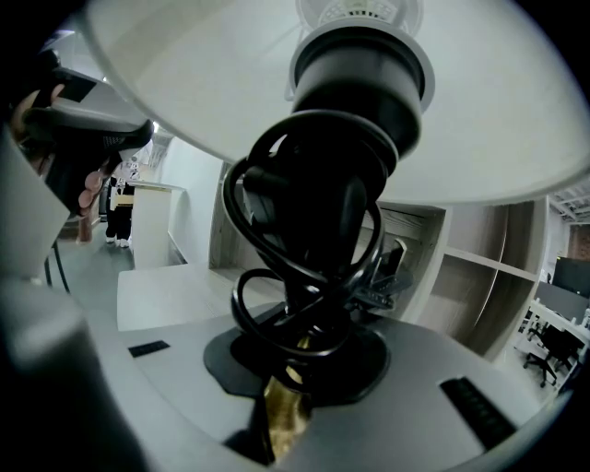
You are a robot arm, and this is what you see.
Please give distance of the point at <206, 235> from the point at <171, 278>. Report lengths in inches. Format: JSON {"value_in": 21.0}
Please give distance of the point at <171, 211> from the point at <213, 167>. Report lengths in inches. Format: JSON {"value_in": 46.2}
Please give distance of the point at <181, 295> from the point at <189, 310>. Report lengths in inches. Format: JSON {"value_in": 2.7}
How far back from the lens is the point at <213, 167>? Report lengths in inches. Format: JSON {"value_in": 31.6}
